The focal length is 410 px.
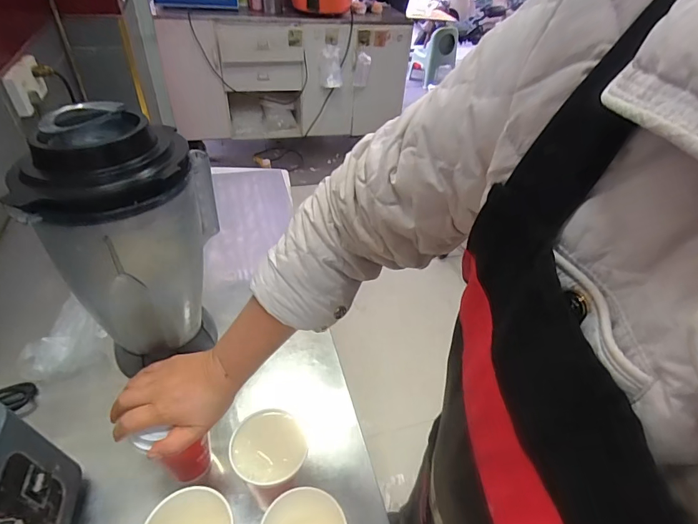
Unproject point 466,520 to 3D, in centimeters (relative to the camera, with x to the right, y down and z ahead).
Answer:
(6.3, 13.8, 22.2)

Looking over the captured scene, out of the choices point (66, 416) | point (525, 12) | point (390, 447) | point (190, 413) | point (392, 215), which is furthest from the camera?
point (390, 447)

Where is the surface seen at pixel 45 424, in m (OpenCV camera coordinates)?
(-0.426, 0.228, 0.585)

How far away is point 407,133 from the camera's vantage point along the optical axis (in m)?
0.283

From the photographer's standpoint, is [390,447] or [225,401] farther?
[390,447]

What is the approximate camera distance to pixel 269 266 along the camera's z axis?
1.329 ft

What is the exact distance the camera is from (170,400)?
435mm

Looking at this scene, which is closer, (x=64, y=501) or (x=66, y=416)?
(x=64, y=501)

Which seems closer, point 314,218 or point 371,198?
point 371,198

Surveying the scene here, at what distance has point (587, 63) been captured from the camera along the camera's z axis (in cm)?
16.0

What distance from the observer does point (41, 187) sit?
1.333ft

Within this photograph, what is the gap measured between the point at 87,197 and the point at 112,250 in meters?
0.064

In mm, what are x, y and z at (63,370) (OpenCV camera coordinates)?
(-427, 162, 622)

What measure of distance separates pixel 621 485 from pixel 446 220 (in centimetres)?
16.6

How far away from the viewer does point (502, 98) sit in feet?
0.650

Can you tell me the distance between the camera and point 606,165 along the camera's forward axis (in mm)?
166

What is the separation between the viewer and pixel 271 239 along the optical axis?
1048 millimetres

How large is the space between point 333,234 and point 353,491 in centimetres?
37.5

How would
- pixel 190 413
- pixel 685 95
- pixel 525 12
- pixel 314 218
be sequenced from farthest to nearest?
1. pixel 190 413
2. pixel 314 218
3. pixel 525 12
4. pixel 685 95

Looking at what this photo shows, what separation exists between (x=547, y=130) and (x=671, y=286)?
7.7 cm

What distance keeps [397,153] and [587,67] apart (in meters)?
0.140

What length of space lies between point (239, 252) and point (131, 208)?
58.2 centimetres

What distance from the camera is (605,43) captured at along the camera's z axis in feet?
0.510
